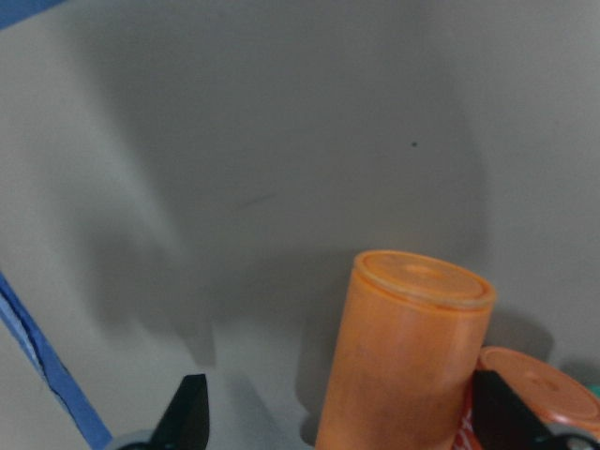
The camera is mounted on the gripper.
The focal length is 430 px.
(1) 70mm: is the orange cylinder near column 403, row 356 farther than that from the camera? Yes or no?
Solution: yes
(2) Say the depth of the spot at column 273, row 280. (Unit: millimeters)
Solution: 167
(3) Which one is farther, camera-wise: the spot at column 496, row 372 or the spot at column 191, row 356?
Solution: spot at column 191, row 356
(4) Quick check: how far is the orange cylinder near column 403, row 356 from the spot at column 191, row 356 (millimeters)?
Solution: 86
(5) Based on this photo, what's the distance between the spot at column 128, row 351 and the spot at column 225, row 226 (millimeters)?
Solution: 63
